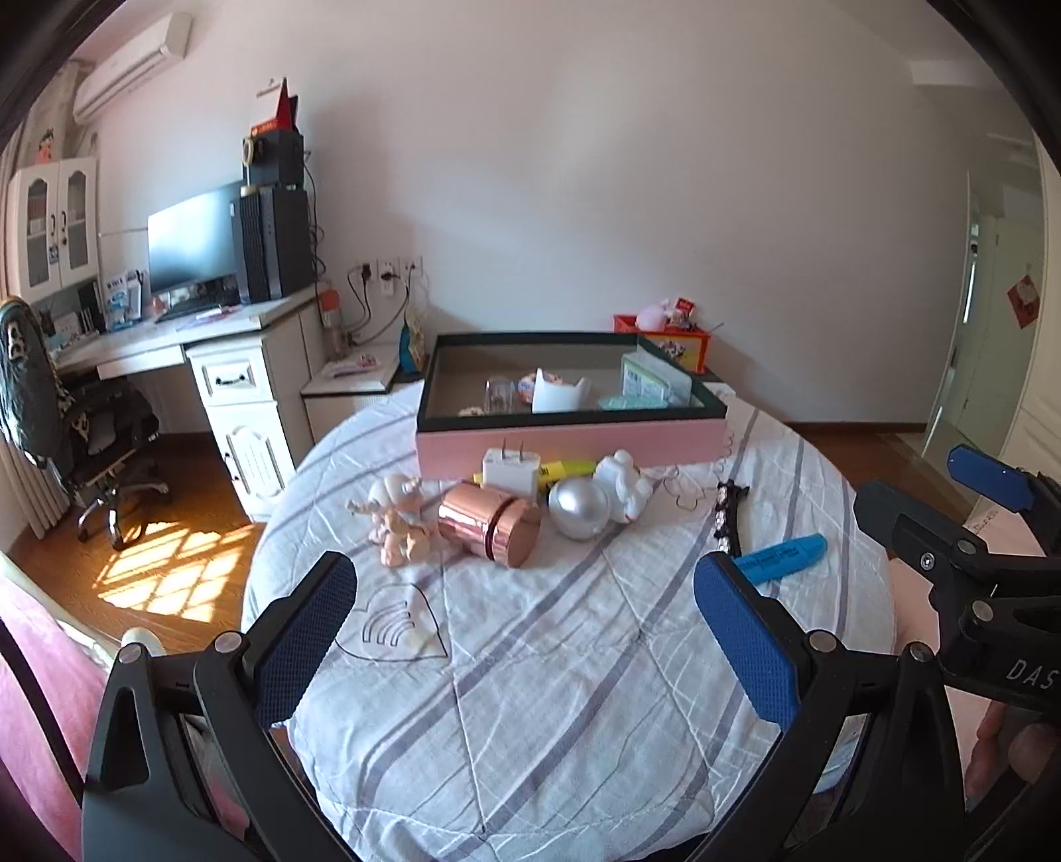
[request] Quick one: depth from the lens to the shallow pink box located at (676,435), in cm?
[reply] 35.2 centimeters
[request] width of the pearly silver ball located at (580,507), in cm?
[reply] 4.2 centimeters
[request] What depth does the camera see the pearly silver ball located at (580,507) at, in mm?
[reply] 273 millimeters
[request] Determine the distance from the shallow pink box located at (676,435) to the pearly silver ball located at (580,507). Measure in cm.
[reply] 13.6 centimeters
